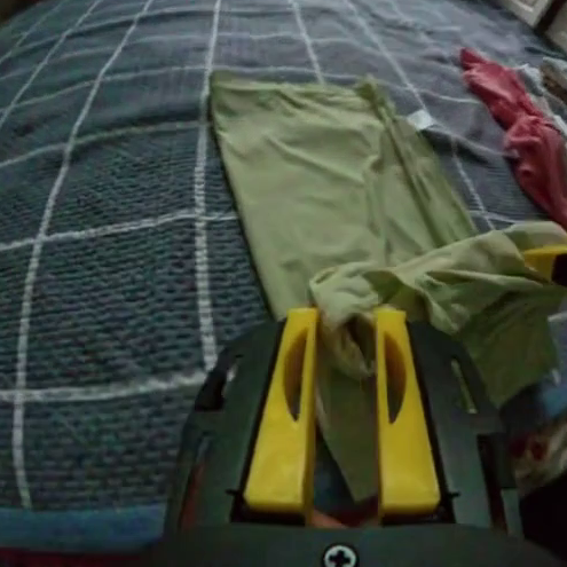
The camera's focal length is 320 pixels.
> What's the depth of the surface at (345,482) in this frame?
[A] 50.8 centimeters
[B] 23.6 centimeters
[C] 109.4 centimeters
B
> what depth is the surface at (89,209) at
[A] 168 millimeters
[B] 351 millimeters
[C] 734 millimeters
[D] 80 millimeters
B
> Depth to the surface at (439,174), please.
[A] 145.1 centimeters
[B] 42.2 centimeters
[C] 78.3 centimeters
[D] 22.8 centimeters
B
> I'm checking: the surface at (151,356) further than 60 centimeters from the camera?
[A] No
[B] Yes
A
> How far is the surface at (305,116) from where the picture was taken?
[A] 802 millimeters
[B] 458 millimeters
B
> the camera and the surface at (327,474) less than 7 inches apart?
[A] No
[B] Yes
A
